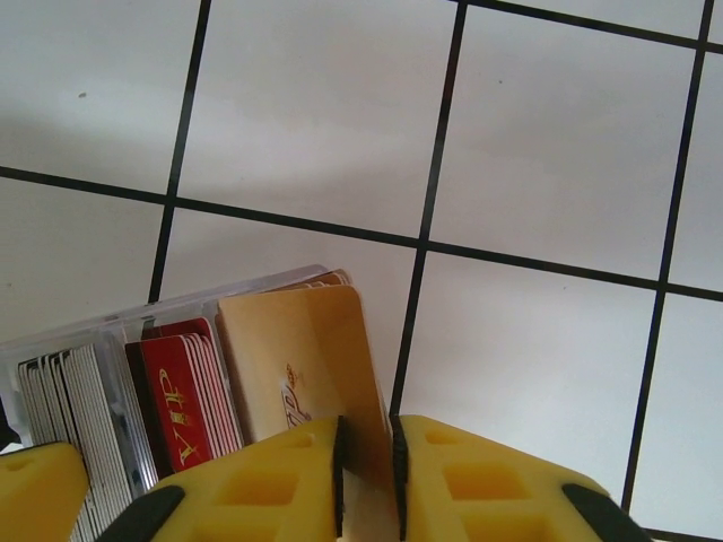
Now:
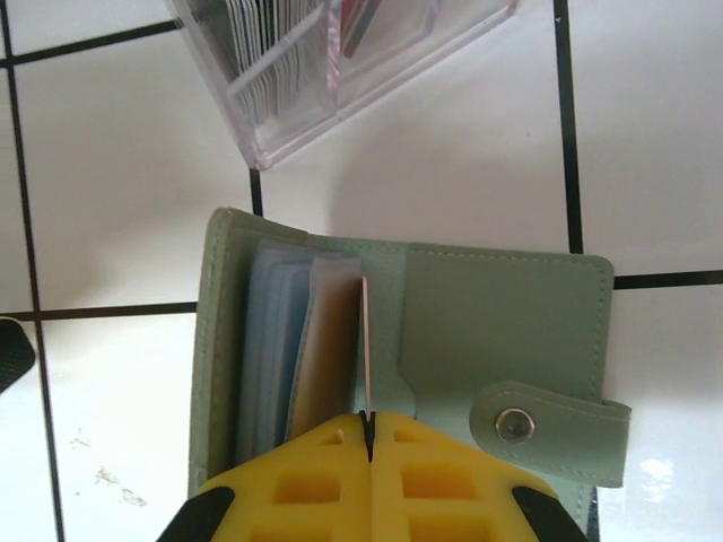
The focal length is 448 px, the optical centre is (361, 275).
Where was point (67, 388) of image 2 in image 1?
out of view
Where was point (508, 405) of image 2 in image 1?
out of view
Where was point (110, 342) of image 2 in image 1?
out of view
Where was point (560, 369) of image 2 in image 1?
out of view
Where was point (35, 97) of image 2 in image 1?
out of view
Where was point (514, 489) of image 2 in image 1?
on the gripper
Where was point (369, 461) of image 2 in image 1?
on the gripper
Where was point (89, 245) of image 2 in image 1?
out of view
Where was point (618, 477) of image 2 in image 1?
out of view
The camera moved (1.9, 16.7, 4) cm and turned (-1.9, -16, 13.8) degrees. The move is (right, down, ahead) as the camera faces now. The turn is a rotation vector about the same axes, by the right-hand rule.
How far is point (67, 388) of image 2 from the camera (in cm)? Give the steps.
Same point in image 1: out of view, so can't triangulate
Estimated depth ~ 17.6 cm
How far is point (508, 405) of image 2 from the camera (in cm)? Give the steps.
Same point in image 1: out of view, so can't triangulate
Estimated depth ~ 11.8 cm
